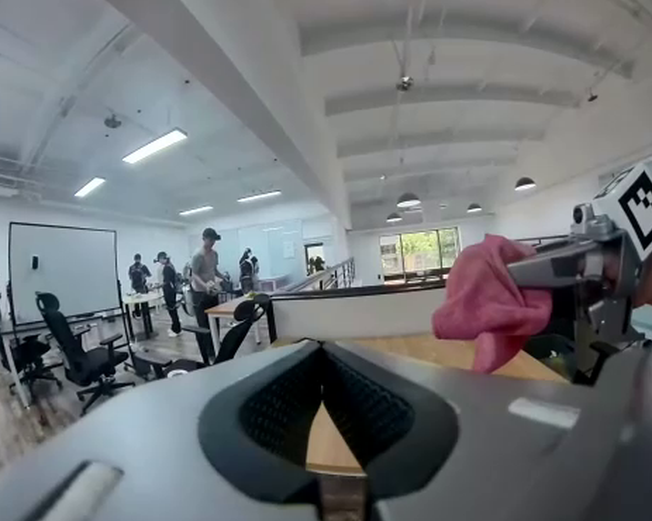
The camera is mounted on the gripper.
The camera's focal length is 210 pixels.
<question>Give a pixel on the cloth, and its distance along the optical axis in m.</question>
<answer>x=485, y=303, 0.17 meters</answer>
